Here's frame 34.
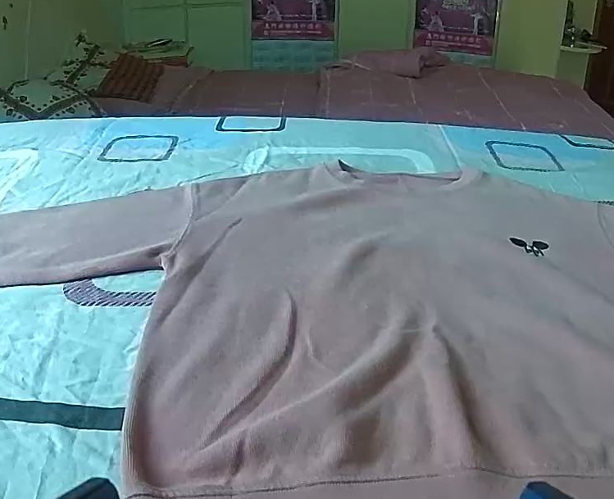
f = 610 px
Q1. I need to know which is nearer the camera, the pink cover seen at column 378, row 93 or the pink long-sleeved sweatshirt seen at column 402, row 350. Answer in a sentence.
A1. It's the pink long-sleeved sweatshirt.

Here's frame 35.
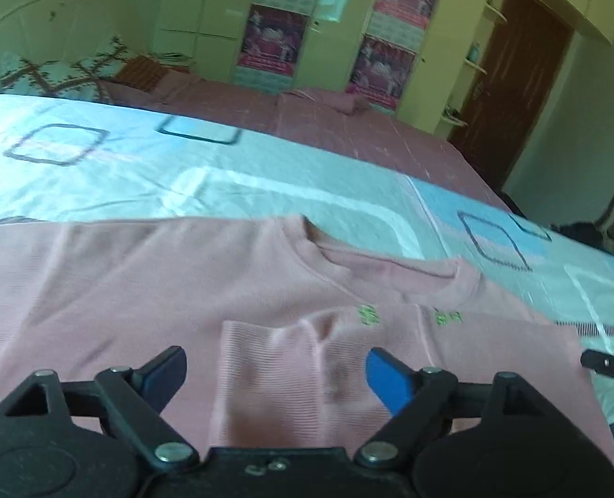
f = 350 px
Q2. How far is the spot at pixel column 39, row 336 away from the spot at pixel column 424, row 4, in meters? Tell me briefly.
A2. Approximately 2.56 meters.

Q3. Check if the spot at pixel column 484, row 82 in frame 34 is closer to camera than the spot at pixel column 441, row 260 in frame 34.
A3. No.

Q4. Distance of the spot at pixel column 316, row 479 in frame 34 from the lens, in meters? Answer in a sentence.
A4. The spot at pixel column 316, row 479 in frame 34 sits about 0.36 meters away.

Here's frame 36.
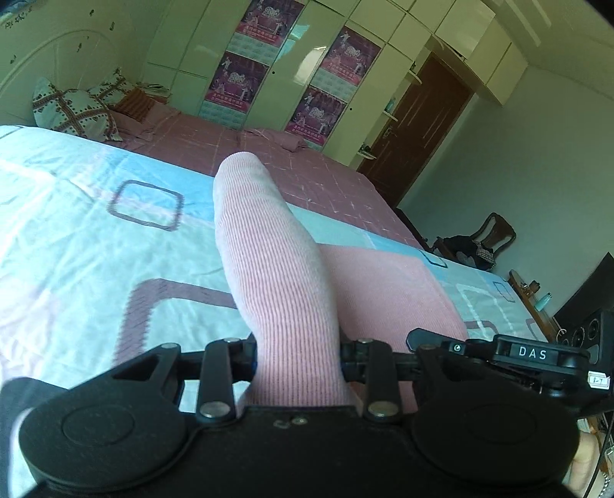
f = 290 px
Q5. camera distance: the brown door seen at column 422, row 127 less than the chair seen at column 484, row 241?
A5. No.

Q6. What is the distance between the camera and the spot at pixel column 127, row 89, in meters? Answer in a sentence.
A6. The camera is 1.14 meters from the spot at pixel column 127, row 89.

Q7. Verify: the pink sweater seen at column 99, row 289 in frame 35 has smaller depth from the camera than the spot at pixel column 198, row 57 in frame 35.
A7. Yes.

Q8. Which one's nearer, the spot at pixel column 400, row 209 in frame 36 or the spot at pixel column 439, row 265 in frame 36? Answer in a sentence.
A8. The closer one is the spot at pixel column 439, row 265 in frame 36.

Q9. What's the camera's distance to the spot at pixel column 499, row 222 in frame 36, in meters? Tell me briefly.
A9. Around 2.31 meters.

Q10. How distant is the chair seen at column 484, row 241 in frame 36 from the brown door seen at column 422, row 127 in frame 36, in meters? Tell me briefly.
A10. Around 1.59 meters.

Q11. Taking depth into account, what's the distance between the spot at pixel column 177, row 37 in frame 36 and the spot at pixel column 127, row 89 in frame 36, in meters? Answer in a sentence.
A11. They're about 0.90 meters apart.

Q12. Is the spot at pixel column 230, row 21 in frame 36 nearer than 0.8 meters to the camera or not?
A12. No.

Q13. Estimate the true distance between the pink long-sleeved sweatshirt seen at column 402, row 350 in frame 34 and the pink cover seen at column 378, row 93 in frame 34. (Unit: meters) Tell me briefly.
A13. About 1.58 meters.

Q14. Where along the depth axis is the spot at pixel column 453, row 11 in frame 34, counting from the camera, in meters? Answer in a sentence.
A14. Its depth is about 2.69 meters.

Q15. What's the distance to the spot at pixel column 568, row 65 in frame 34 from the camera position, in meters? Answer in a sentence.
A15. It's roughly 3.01 meters from the lens.

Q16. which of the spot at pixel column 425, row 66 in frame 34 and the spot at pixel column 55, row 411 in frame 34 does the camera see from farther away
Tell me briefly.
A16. Probably the spot at pixel column 425, row 66 in frame 34.

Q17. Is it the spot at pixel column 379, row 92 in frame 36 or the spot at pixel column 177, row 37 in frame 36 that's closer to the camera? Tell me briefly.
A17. the spot at pixel column 177, row 37 in frame 36

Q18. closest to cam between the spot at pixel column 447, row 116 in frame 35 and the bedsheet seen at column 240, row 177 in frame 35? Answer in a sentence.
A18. That would be the bedsheet seen at column 240, row 177 in frame 35.

